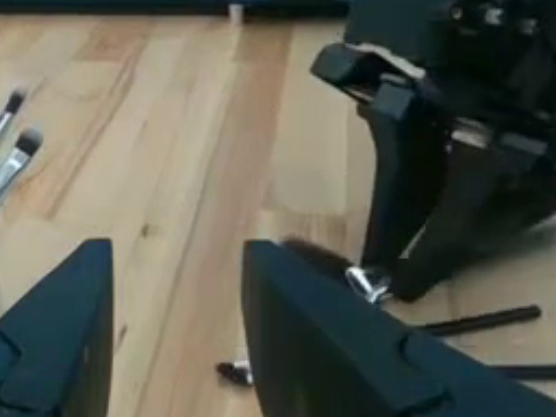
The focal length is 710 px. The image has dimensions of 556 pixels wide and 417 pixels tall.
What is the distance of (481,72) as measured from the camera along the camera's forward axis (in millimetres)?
297

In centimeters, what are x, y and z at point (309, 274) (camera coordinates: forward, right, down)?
(9.5, 0.4, 0.8)

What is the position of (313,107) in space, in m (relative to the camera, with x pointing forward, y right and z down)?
(0.501, 0.023, -0.070)

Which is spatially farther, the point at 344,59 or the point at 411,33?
the point at 344,59

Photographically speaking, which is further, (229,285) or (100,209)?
(100,209)

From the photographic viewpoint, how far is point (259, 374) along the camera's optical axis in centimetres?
10.0

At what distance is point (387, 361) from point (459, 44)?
0.239 metres

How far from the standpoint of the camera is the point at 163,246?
0.372 metres

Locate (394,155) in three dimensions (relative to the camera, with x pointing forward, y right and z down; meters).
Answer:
(0.321, 0.048, -0.024)

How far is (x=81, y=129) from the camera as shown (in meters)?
0.472

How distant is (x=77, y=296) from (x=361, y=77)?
0.279m

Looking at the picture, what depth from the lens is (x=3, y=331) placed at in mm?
70

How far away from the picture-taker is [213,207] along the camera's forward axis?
40.2cm

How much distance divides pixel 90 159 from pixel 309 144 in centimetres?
14.0

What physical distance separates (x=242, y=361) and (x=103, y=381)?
22.3 cm

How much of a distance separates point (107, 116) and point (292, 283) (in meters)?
0.421

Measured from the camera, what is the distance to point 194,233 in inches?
15.05

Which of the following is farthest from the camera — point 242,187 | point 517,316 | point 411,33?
point 242,187

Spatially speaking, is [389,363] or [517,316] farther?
[517,316]

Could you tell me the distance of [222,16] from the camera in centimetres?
65.2

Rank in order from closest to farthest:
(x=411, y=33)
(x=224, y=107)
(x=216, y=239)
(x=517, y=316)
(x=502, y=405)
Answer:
(x=502, y=405) → (x=411, y=33) → (x=517, y=316) → (x=216, y=239) → (x=224, y=107)

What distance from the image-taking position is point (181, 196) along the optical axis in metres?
0.409
